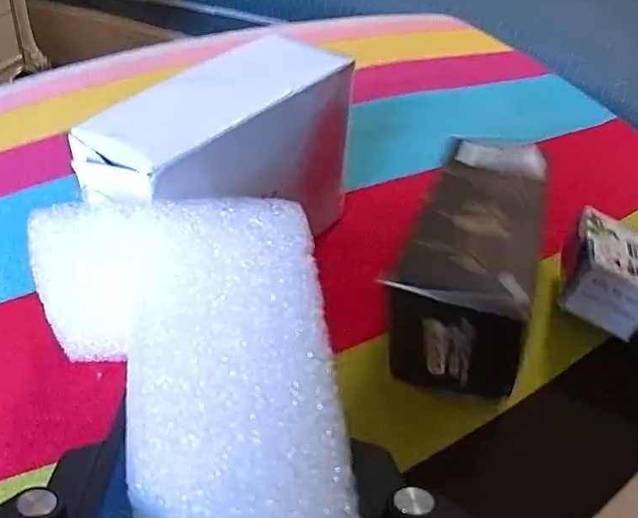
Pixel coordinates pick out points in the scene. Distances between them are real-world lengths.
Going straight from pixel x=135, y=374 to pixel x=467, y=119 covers 24.9 centimetres.
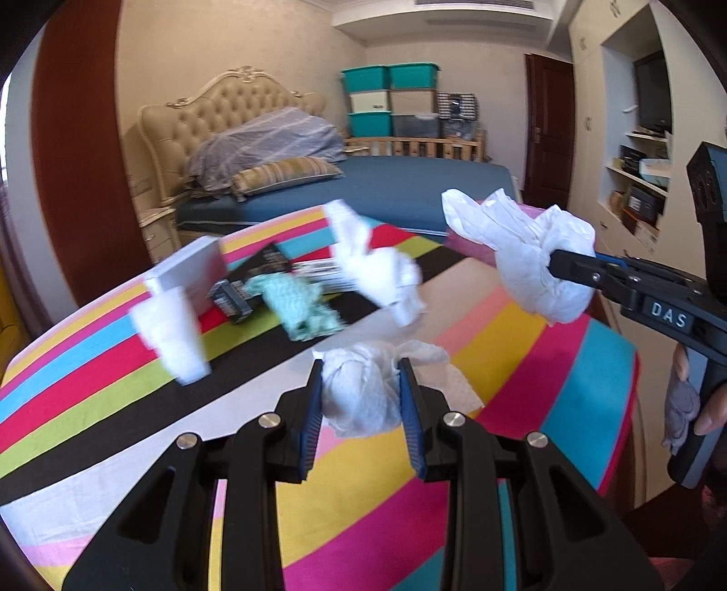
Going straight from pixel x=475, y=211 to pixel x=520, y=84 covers 411.3 centimetres.
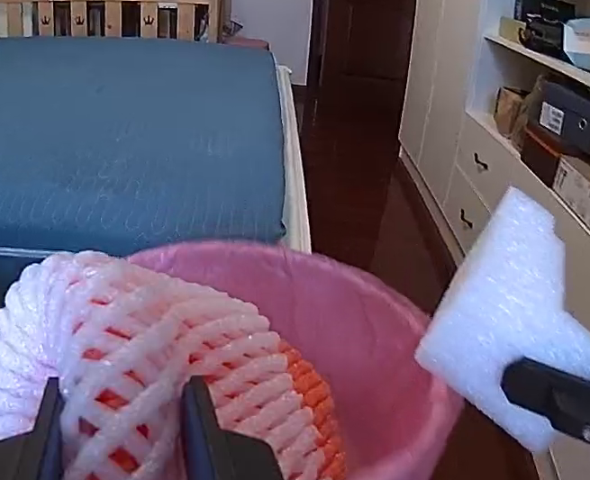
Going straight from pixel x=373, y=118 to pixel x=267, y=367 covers 374.3 centimetres.
